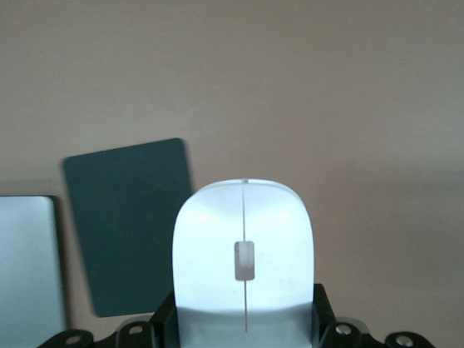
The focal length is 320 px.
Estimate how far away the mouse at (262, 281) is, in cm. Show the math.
Real span ~ 5.4 cm
Opposite edges: (174, 281), (313, 281)
Span in the image = 313 - 174 = 139 px
Distance = focal length * real span / span in the image = 320 * 5.4 / 139 = 12.4 cm
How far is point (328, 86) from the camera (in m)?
0.354
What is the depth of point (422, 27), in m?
0.338
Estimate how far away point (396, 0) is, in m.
0.338
